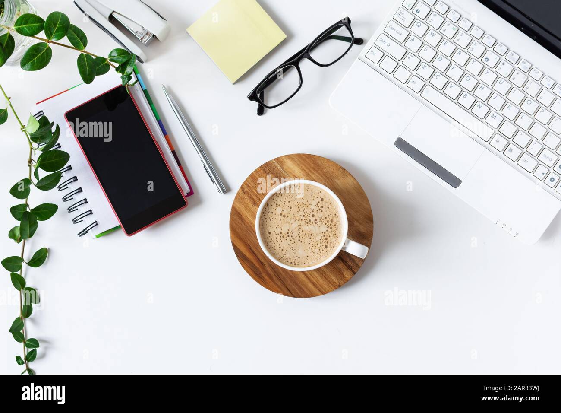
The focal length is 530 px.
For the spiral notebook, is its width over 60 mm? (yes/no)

yes

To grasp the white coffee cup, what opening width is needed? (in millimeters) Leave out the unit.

85

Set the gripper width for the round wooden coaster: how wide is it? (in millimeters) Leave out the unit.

150

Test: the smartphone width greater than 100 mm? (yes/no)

no

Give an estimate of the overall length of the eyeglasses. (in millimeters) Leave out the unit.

130

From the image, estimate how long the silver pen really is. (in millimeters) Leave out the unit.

134

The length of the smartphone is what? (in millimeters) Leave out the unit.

147

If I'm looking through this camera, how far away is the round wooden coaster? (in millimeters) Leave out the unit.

561

